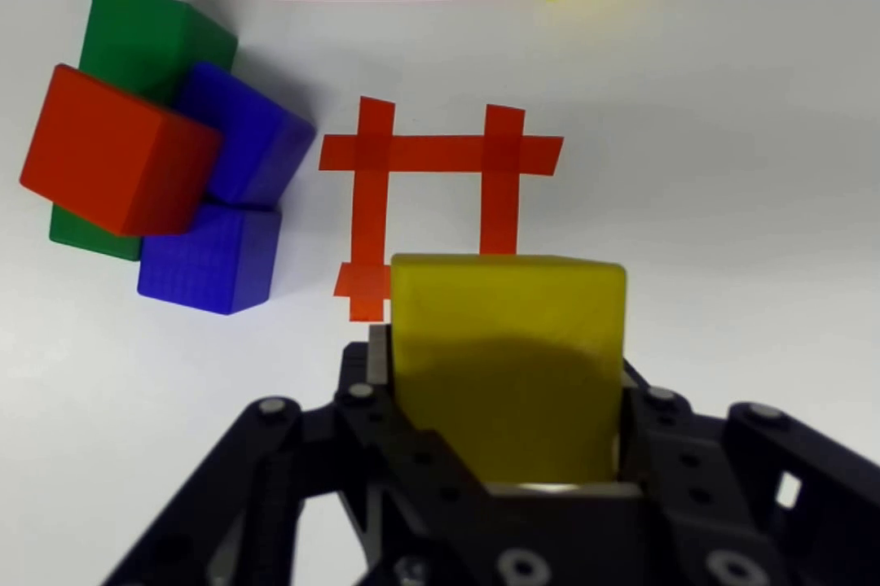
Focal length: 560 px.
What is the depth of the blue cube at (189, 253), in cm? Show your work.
Real size ≈ 6.5 cm
Endpoints: (142, 247), (273, 266)
Apparent size = √((273 - 142)² + (266 - 247)²) = 132 px
Depth = focal length · real size / apparent size = 560 · 6.5 / 132 = 27.6 cm
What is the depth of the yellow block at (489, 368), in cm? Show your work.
Real size ≈ 5.2 cm
Endpoints: (394, 367), (621, 370)
Apparent size = √((621 - 394)² + (370 - 367)²) = 227 px
Depth = focal length · real size / apparent size = 560 · 5.2 / 227 = 12.8 cm
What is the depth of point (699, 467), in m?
0.091
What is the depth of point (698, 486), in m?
0.086
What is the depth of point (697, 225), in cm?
25.8
